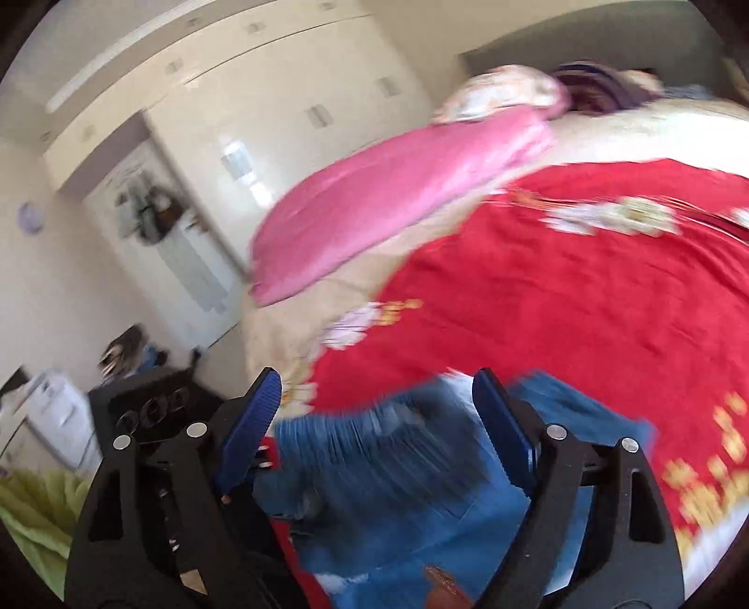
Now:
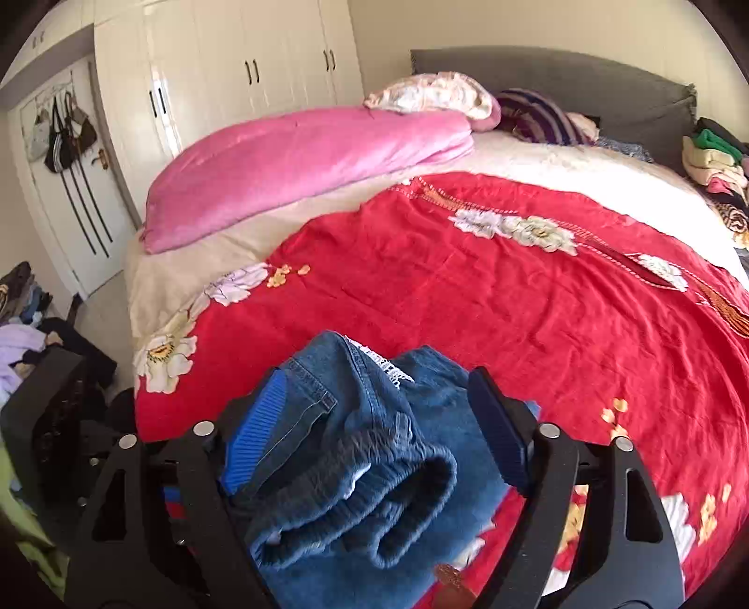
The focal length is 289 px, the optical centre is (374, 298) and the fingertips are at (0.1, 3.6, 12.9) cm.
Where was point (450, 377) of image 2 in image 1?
[563, 401]
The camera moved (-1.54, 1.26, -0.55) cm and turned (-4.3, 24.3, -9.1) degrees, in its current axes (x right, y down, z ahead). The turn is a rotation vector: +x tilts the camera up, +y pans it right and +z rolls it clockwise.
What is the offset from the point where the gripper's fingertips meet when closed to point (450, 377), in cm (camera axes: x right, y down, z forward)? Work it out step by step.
Match in image 1: (563, 401)
Lens distortion: too large to triangulate
Depth ≈ 20.7 cm
Right of the camera ≈ 5.7 cm
Down from the camera ≈ 5.9 cm
From the fingertips = (right, down, depth) - fingertips = (5.7, 5.9, 20.7) - (0.1, 3.6, 12.9) = (5.6, 2.3, 7.8) cm
Between the fingers? no
